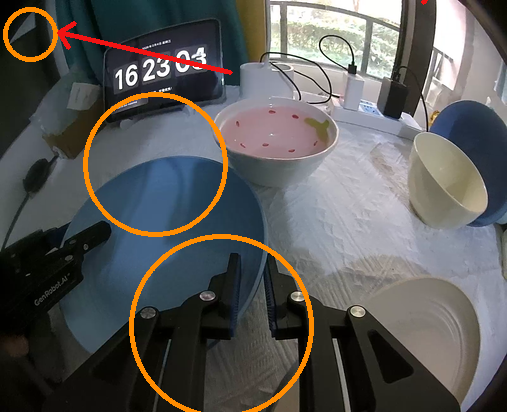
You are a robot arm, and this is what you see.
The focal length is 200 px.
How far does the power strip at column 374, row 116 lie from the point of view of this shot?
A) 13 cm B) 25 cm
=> B)
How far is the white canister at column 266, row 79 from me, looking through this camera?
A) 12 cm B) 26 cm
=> B)
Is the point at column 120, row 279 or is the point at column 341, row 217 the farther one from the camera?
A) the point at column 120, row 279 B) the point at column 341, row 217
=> B)
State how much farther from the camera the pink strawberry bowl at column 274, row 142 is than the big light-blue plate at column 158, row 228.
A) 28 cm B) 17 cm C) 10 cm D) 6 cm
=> D)
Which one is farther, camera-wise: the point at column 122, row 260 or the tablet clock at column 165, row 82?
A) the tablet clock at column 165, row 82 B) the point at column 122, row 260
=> A)
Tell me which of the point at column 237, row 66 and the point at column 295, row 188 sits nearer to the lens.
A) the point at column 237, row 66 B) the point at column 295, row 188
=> B)
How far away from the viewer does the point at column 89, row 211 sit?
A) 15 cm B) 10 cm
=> A)
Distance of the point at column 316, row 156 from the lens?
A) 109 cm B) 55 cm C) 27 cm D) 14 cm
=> D)
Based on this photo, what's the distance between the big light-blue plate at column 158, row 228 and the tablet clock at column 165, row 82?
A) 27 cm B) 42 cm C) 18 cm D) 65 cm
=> A)
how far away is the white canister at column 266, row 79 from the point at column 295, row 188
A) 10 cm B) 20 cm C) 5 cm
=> B)
